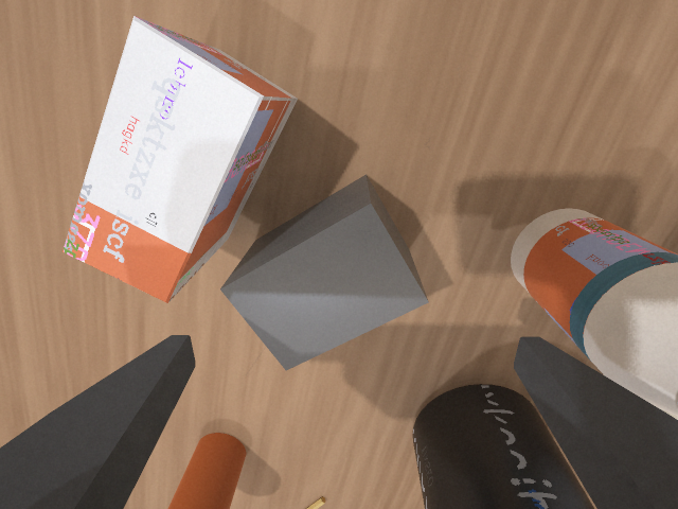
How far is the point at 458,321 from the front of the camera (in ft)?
0.628

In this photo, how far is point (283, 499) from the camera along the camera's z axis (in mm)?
252

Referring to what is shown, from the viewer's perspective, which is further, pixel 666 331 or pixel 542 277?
pixel 542 277

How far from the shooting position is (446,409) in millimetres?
195

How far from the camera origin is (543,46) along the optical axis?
142mm

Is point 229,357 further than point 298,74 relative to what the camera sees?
Yes

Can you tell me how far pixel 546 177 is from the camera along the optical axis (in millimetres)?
161

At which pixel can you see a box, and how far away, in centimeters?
[173, 159], 10.1 centimeters

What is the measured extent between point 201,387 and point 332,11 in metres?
0.205

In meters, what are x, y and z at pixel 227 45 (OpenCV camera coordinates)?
(-0.045, -0.084, 0.146)

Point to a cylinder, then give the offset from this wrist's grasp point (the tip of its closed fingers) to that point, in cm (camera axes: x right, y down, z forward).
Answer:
(211, 474), offset (-7.7, 9.4, 9.1)

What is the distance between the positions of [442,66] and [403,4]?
27 millimetres

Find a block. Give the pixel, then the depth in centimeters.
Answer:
(325, 276), 12.7 centimeters

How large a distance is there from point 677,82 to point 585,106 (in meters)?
0.035

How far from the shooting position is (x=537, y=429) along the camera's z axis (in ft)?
0.586

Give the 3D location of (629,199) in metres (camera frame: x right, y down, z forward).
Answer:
(0.131, -0.025, 0.163)

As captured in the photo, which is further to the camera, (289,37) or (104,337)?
(104,337)

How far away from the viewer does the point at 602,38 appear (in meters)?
0.140

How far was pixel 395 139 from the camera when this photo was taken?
157mm

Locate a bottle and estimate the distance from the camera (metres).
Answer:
(607,297), 0.113 metres

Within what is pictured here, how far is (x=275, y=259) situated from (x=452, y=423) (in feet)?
0.430
